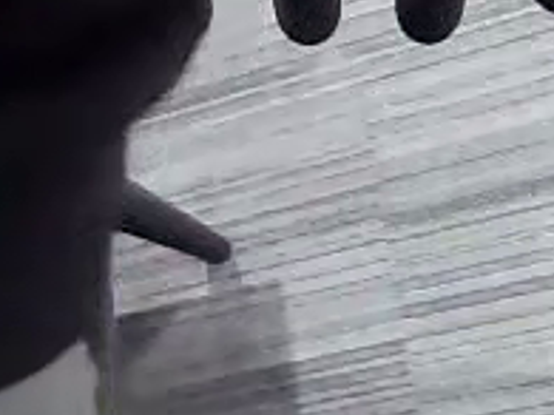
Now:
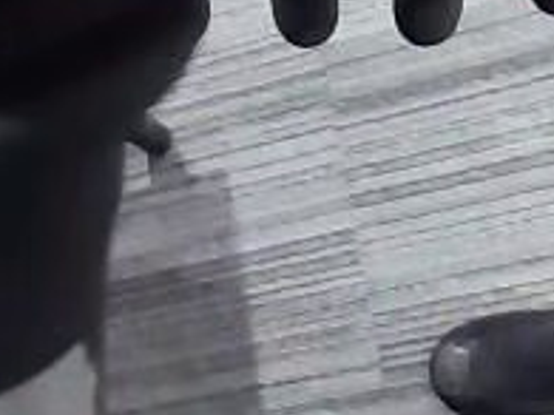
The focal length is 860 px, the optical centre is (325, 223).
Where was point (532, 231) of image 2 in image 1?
out of view
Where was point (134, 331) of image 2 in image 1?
out of view
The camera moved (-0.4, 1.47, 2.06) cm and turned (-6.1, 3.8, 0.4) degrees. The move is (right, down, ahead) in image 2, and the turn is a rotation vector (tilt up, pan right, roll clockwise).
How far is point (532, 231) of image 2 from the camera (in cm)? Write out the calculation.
Match in image 1: out of view, so can't triangulate
Depth ≈ 62.2 cm
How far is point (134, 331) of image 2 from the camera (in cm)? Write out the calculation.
Match in image 1: out of view, so can't triangulate
Depth ≈ 69.6 cm
